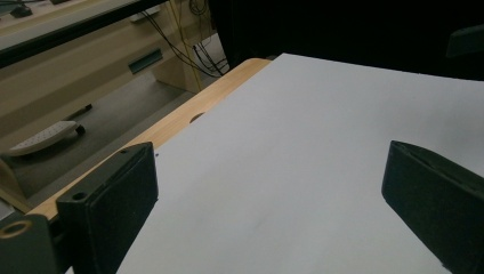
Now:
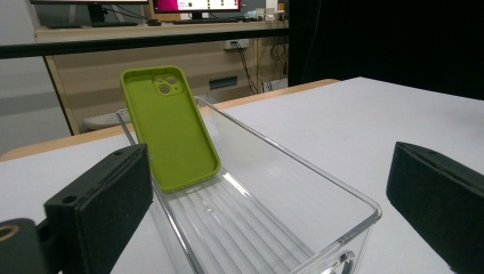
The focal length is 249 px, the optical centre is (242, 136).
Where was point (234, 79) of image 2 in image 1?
[158, 53]
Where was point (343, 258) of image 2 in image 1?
out of view
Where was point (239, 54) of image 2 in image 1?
[150, 23]
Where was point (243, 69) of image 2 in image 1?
[163, 39]
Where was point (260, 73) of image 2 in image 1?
[186, 37]
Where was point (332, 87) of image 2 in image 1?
[250, 85]
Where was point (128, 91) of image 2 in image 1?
out of view
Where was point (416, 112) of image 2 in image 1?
[348, 122]
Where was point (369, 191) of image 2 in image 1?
out of view
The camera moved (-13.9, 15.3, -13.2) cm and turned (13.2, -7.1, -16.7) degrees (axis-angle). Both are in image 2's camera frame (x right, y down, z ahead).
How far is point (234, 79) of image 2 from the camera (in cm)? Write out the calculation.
In image 1: (158, 53)
Lens distortion: small
With the camera's turn undone = (158, 53) rotated by (-13.2, 7.1, 16.7) degrees = (211, 100)
Shift in x = 211 - 234 = -23 px
Pixels from centre = 211 - 242 = -31 px
Depth = (focal length · move right - pixels from centre · move ahead) / shift = (249 · (-13.9) - (-31) · (-13.2)) / (-23) = (-3461.1 - 409.2) / (-23) = -3870.3 / (-23) = 168.3 cm
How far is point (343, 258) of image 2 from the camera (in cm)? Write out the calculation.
In image 1: out of view, so can't triangulate
Depth by eye ≈ 12.4 cm
